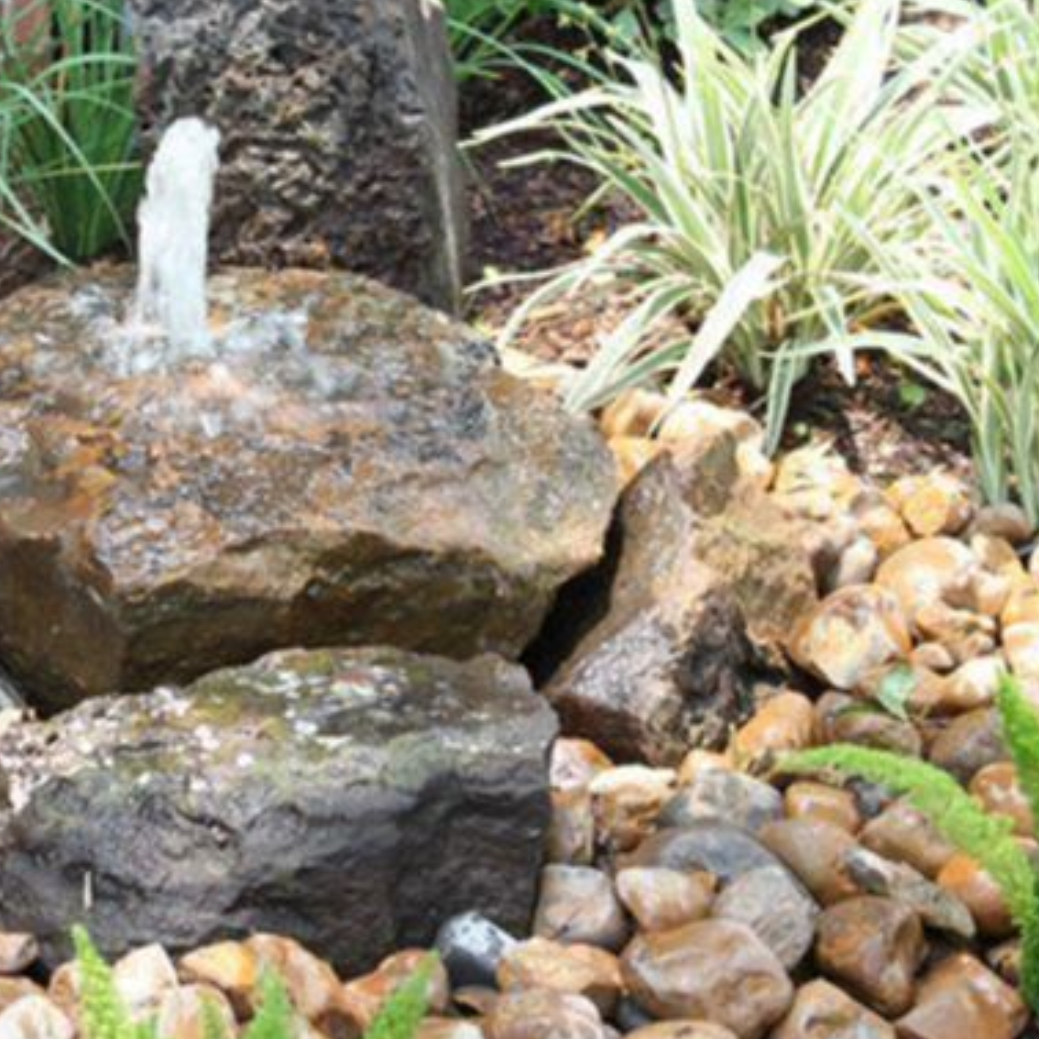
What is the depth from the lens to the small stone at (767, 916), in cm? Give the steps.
Opposite edges: (724, 884), (810, 950)
Real size across the view ≈ 12.3 cm
Size in pixels = √((810 − 724)² + (950 − 884)²) = 108 px
Focal length ≈ 3120 px
Distance = focal length × real size ÷ size in pixels = 3120 × 12.3 ÷ 108 = 355.3 cm
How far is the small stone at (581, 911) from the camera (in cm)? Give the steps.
Opposite edges: (533, 922), (630, 922)
Real size across the view ≈ 11.0 cm
Size in pixels = 630 − 533 = 97 px
Distance = focal length × real size ÷ size in pixels = 3120 × 11.0 ÷ 97 = 353.8 cm
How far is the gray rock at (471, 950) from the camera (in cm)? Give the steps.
Opposite edges: (434, 943), (517, 943)
Real size across the view ≈ 9.2 cm
Size in pixels = 517 − 434 = 83 px
Distance = focal length × real size ÷ size in pixels = 3120 × 9.2 ÷ 83 = 345.8 cm
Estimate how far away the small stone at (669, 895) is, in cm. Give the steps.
Opposite edges: (617, 897), (714, 897)
Real size across the view ≈ 11.0 cm
Size in pixels = 714 − 617 = 97 px
Distance = focal length × real size ÷ size in pixels = 3120 × 11.0 ÷ 97 = 353.8 cm
